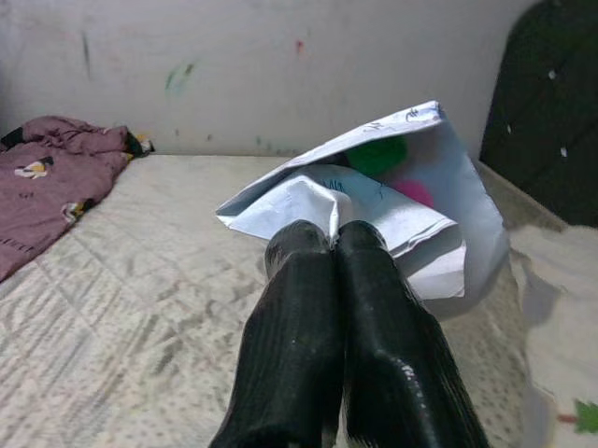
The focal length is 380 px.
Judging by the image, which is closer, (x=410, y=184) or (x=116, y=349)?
(x=410, y=184)

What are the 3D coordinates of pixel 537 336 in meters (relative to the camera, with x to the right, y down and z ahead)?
(0.319, 0.155, 0.505)

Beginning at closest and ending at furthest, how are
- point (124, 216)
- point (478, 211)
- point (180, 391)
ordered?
point (478, 211), point (180, 391), point (124, 216)

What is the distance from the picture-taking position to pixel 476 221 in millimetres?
124

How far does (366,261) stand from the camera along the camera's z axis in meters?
0.07

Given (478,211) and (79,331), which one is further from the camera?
(79,331)

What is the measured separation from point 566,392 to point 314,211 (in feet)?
1.49

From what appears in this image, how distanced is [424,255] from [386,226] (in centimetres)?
1.5

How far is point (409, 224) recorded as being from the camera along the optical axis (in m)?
0.12

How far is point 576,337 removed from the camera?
1.540 feet

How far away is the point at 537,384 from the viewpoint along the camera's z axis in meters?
0.45

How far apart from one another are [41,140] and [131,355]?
100.5 cm

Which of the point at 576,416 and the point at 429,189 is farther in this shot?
the point at 576,416

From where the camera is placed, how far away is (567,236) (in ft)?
2.26

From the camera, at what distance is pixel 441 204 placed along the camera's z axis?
0.416ft

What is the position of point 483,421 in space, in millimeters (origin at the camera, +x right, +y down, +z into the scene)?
(238, 259, 488)

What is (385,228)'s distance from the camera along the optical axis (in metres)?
0.12

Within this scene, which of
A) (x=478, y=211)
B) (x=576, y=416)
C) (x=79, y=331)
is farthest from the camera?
(x=79, y=331)

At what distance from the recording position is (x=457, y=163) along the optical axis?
12.4cm

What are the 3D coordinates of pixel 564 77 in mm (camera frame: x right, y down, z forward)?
(680, -372, 966)

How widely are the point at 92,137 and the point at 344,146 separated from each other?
1.35 meters

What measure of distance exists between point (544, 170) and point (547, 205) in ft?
0.33

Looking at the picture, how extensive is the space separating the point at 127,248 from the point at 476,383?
27.72 inches
